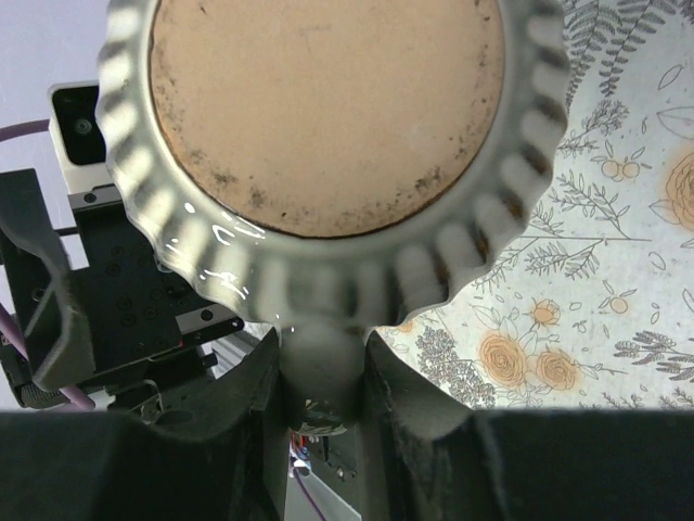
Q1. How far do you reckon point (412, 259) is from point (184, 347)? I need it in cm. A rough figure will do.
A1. around 16 cm

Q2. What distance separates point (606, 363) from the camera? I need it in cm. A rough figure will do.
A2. around 29 cm

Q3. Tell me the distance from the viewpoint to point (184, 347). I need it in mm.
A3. around 224 mm

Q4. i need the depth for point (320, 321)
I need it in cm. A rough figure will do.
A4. around 11 cm

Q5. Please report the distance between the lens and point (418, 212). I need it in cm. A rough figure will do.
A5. around 10 cm

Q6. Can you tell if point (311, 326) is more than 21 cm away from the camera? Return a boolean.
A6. false

